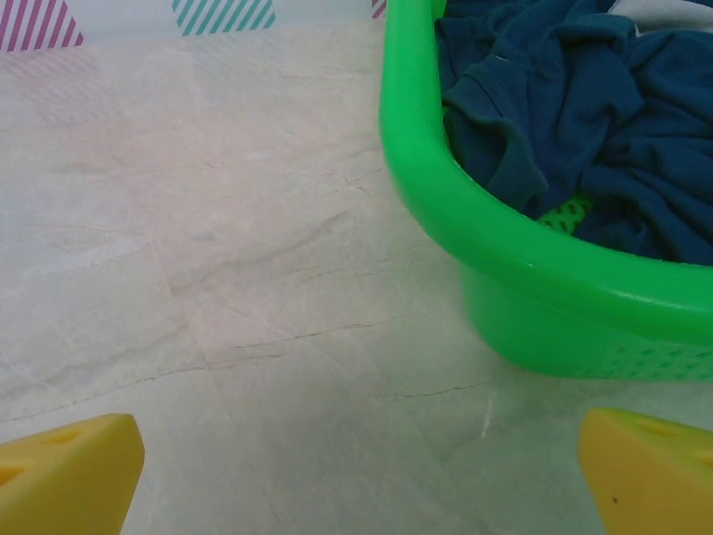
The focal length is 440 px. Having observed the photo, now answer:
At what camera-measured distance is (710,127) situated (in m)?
0.184

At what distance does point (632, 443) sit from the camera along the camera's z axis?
7.6cm

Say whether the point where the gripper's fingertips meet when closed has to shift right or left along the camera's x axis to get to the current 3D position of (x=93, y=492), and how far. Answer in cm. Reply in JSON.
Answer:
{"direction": "left", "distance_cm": 4.8}

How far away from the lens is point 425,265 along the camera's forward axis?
0.203m

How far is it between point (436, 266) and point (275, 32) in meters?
0.289

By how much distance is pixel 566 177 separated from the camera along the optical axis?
0.197m

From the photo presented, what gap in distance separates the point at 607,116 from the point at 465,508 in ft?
0.586

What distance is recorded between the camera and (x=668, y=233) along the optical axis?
0.167 m

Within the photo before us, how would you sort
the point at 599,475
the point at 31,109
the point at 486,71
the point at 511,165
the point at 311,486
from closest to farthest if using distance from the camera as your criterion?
1. the point at 599,475
2. the point at 311,486
3. the point at 511,165
4. the point at 486,71
5. the point at 31,109

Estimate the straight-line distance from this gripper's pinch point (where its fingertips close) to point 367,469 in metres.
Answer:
0.065

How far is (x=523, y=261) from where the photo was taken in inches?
3.31

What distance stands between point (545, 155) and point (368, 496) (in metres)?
0.162

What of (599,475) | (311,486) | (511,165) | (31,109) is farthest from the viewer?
(31,109)

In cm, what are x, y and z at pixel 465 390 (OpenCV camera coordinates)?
(4.3, 4.6, 16.4)

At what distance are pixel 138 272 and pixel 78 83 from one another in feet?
0.744

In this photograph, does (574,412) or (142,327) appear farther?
(142,327)

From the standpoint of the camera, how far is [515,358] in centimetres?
16.1

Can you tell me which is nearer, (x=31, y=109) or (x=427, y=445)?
(x=427, y=445)

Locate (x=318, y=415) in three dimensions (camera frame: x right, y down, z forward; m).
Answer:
(-0.012, 0.054, 0.162)

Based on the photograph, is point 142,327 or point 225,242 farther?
point 225,242

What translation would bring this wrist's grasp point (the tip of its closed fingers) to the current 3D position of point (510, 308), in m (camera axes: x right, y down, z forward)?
(0.047, -0.023, 0.039)

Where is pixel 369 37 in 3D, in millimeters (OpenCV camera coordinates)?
(15, -192, 360)

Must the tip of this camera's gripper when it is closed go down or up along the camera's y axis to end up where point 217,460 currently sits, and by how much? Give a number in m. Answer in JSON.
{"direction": "down", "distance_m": 0.033}

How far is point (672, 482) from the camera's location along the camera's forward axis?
67mm

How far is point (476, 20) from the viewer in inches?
10.59

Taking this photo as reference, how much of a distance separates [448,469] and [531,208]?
11.7 cm

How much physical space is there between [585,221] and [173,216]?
0.206 meters
